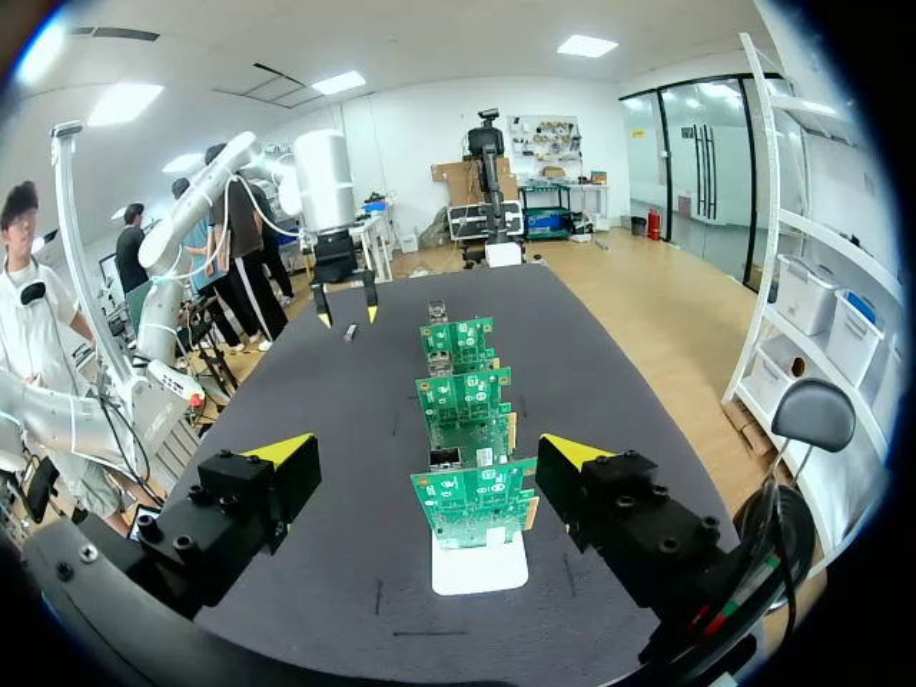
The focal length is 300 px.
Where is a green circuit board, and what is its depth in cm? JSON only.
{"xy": [455, 349], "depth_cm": 27.9}
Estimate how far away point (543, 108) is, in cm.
306.5
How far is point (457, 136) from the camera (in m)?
3.30
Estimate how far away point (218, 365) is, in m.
1.38
